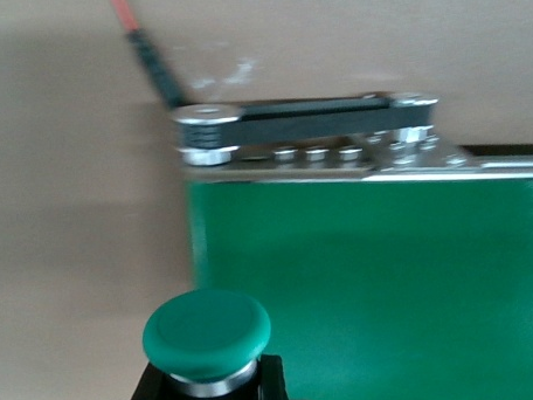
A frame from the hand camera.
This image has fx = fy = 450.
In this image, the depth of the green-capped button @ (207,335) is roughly 13.1 cm.
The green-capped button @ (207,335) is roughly 3.7 cm across.
